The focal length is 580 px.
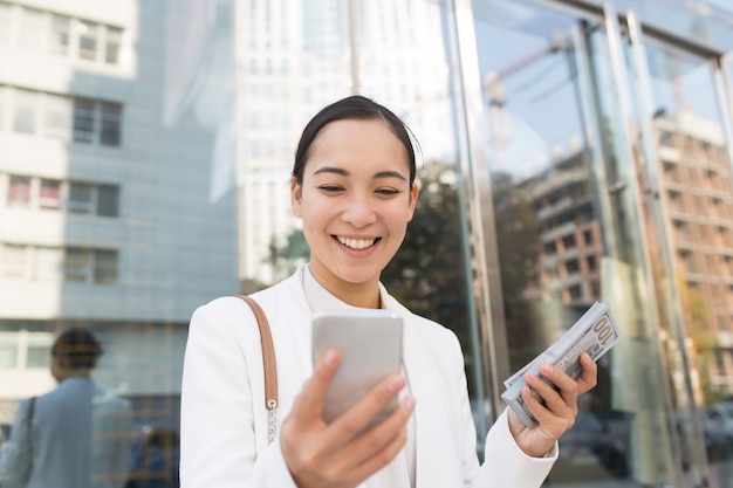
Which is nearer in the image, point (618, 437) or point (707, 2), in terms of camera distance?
point (618, 437)

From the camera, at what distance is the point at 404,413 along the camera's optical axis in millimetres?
687

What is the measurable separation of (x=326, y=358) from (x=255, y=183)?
318 cm

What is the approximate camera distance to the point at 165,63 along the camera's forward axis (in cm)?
363

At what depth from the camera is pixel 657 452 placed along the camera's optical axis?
13.3 ft

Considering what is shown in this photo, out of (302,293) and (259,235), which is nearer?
(302,293)

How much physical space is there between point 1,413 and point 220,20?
2655 mm

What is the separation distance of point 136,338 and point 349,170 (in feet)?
8.26

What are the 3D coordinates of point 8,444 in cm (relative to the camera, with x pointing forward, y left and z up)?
(278, 173, -97)

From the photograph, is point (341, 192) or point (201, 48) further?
point (201, 48)

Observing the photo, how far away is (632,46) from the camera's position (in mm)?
4605

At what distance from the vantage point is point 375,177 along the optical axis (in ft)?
3.82

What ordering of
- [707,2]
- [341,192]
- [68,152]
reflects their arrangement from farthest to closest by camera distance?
[707,2] > [68,152] > [341,192]

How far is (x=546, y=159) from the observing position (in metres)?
4.61

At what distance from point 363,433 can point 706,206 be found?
5.35 m

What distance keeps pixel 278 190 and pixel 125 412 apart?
160cm

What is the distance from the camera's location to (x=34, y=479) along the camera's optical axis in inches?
109

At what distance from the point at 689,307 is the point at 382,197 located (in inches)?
173

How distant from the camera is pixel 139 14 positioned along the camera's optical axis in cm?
358

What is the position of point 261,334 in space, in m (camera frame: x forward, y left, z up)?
(1.13, 0.21, -0.18)

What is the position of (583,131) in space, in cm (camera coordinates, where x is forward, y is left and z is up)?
(464, -175, 90)

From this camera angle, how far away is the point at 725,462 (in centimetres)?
463

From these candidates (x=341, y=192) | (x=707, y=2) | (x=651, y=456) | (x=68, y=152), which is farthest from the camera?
(x=707, y=2)
